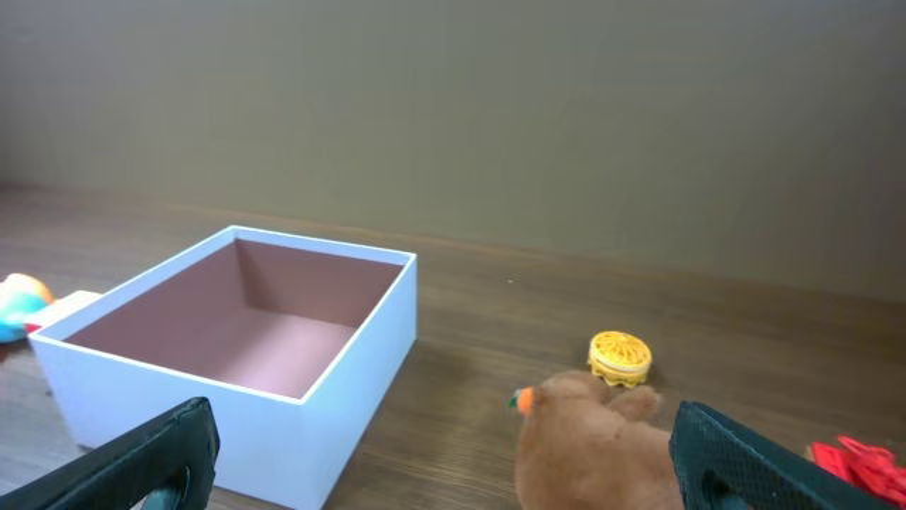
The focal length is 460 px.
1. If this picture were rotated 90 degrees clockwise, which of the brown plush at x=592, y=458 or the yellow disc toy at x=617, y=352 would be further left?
the brown plush
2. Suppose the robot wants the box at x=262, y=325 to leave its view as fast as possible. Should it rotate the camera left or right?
right
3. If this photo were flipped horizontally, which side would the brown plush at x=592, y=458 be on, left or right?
left
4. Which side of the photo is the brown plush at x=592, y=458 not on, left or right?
left
